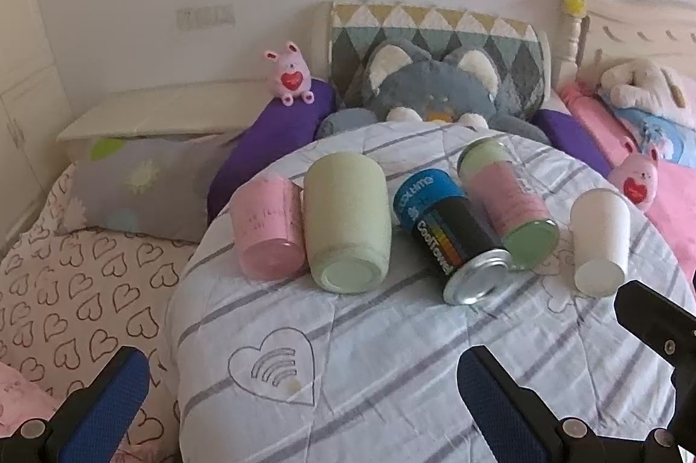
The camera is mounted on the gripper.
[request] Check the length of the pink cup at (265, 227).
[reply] 9.1 centimeters.
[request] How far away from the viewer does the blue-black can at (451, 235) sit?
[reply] 26.7 centimeters.
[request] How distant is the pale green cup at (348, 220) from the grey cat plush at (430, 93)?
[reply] 75.2 centimeters.
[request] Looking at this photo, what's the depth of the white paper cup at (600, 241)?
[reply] 24.6 centimeters.
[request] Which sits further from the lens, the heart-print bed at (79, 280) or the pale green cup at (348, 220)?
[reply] The heart-print bed.
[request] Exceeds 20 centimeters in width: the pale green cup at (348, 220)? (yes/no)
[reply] No.
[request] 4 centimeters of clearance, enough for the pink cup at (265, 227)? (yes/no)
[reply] No.
